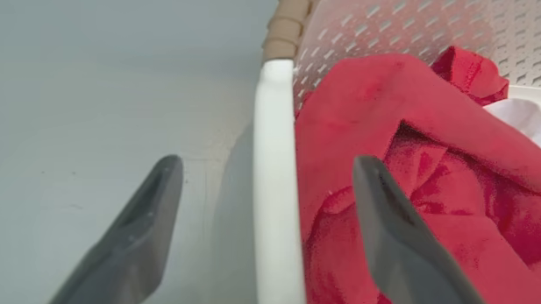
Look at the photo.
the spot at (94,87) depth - 250 millimeters
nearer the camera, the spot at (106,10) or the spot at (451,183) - the spot at (451,183)
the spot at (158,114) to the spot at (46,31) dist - 83 millimeters
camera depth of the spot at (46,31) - 251 millimeters
